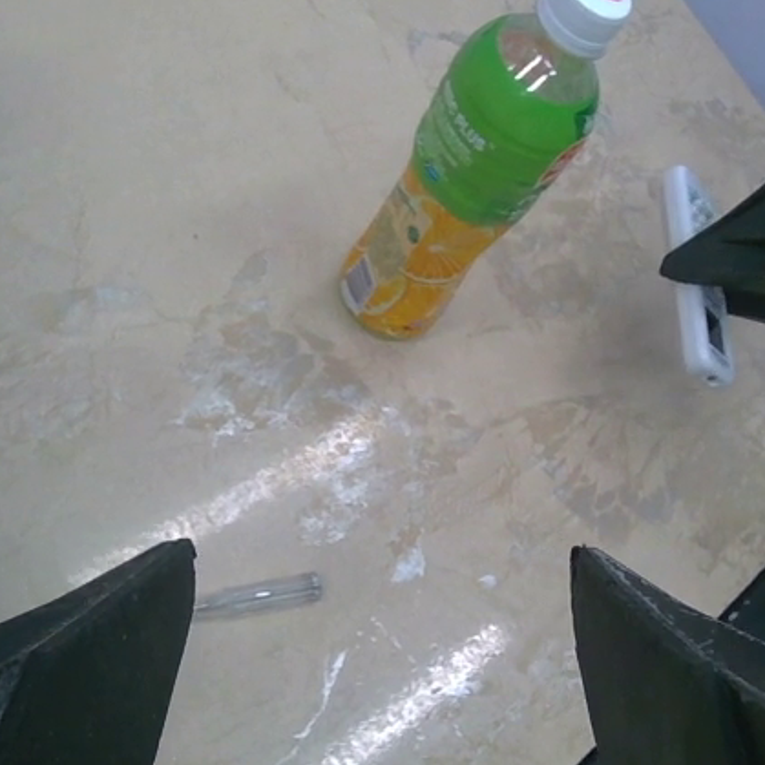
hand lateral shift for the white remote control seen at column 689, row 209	16.7 cm to the right.
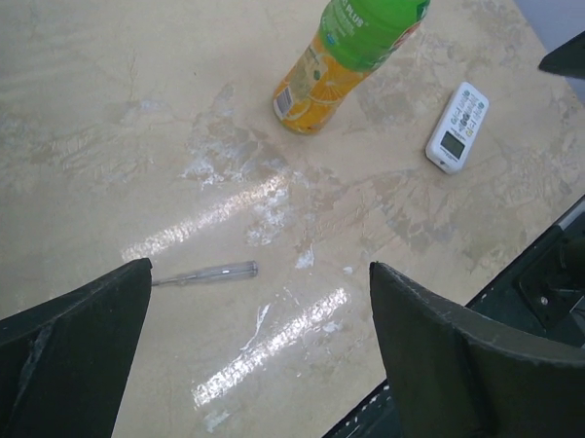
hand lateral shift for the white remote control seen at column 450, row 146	21.2 cm to the right.
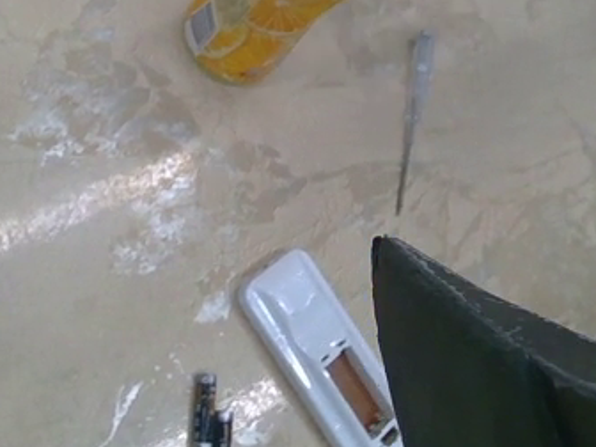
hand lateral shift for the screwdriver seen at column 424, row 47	16.8 cm to the right.
